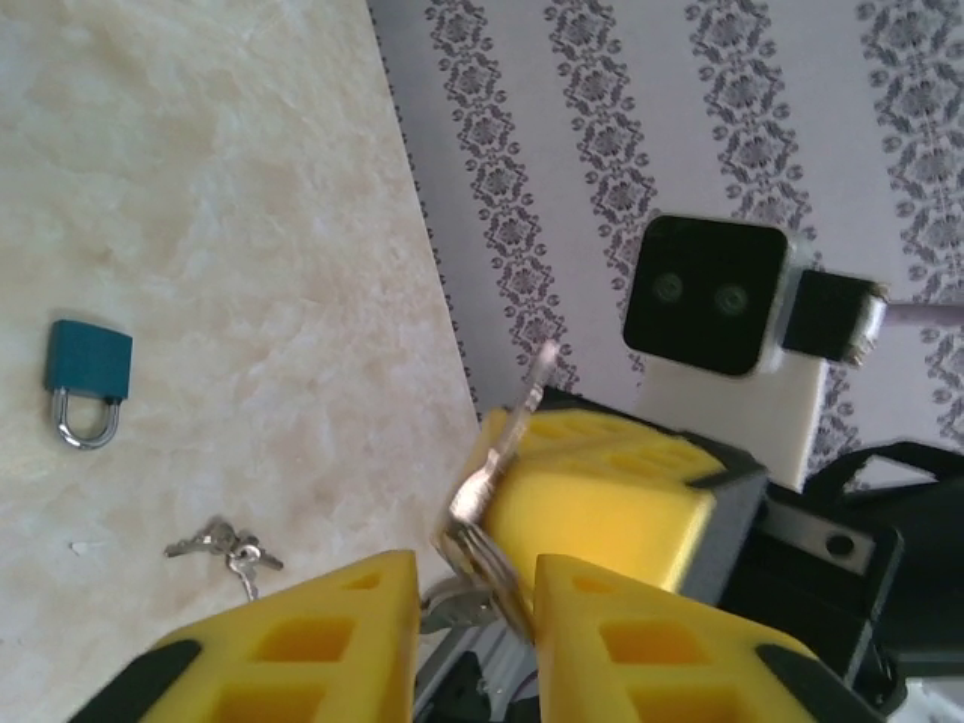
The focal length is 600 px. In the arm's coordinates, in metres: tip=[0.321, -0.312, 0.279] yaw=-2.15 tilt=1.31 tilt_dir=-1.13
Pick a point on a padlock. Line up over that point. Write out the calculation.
Padlock: pixel (88, 357)
Going straight down, the gripper lands at: (477, 582)
Error right in the picture ~ 0.047 m (as if seen from straight overhead; perspective puts the point's pixel left of the landing spot)
Error up in the picture ~ 0.130 m
Picture right, in the arm's axes = (cos(yaw), sin(yaw)) = (cos(-2.15), sin(-2.15)) = (-0.547, -0.837)
Picture up, in the arm's axes = (-sin(yaw), cos(yaw)) = (0.837, -0.547)
Move = error right * picture right + error up * picture up = 0.047 * (-0.547, -0.837) + 0.130 * (0.837, -0.547) = (0.083, -0.110) m
New position = tip + move = (0.321, -0.312) + (0.083, -0.110) = (0.404, -0.422) m
Distance to move = sqrt(0.083**2 + (-0.110)**2) = 0.138 m
Lined up before moving (within 0.02 m)? 0.138 >= 0.02, so no
